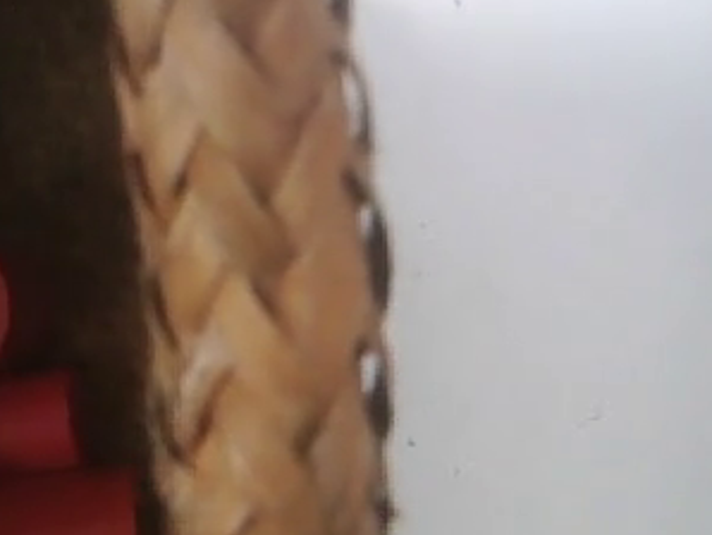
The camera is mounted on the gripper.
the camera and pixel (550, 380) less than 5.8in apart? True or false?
False
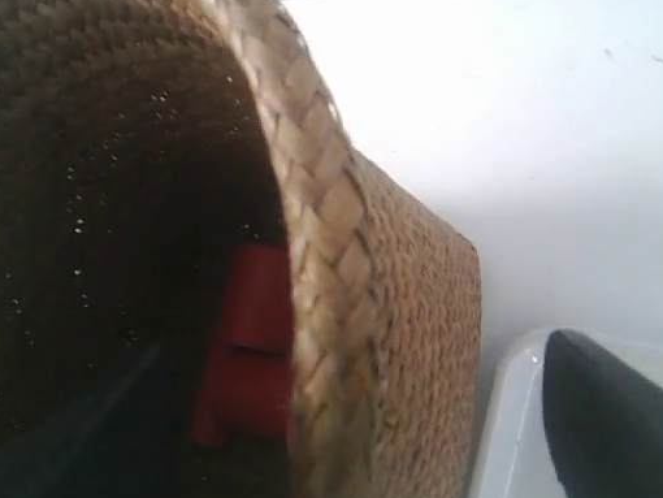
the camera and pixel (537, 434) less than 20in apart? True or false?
True
